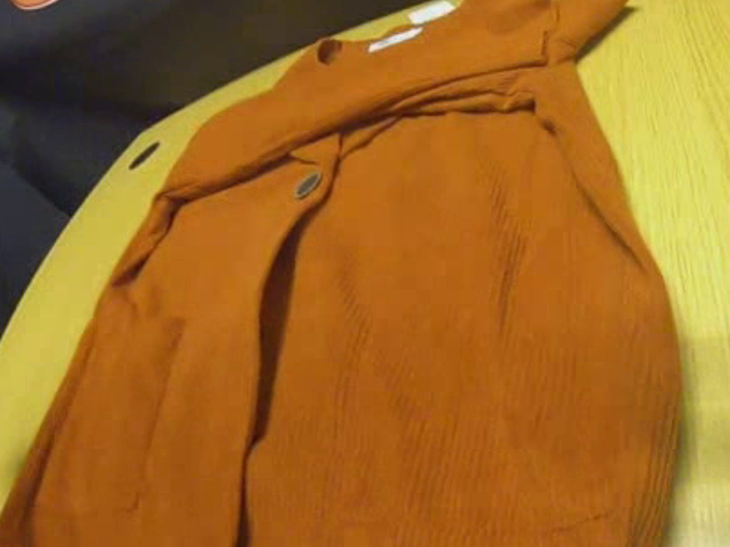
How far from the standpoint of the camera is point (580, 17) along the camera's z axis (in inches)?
15.07

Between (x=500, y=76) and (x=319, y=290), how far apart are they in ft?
0.638

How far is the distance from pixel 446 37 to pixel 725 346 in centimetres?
39.8

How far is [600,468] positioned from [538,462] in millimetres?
21

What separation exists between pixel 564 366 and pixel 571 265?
56 millimetres

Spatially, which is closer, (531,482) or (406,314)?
(531,482)

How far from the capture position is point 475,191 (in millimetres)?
296

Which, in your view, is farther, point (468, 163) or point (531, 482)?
point (468, 163)

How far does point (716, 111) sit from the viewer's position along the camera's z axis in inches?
10.20

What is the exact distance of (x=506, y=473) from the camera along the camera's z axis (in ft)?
0.576

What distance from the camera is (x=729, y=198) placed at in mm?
212

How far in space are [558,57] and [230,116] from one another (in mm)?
324

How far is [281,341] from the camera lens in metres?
0.283

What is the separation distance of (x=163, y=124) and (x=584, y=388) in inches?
32.98

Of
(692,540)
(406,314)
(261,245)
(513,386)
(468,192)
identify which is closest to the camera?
(692,540)

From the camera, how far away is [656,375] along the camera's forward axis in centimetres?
16.9

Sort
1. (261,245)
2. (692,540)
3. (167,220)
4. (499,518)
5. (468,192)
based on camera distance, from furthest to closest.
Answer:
(167,220) → (261,245) → (468,192) → (499,518) → (692,540)

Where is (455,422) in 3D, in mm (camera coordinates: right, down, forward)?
(32, 61, 202)

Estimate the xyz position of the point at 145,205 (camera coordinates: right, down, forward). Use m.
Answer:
(-0.235, -0.088, 0.573)

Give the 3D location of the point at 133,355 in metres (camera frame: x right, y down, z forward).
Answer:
(-0.158, 0.049, 0.362)

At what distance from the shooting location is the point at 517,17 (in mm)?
429

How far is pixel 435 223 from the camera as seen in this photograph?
29.2 centimetres

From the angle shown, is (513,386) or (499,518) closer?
(499,518)
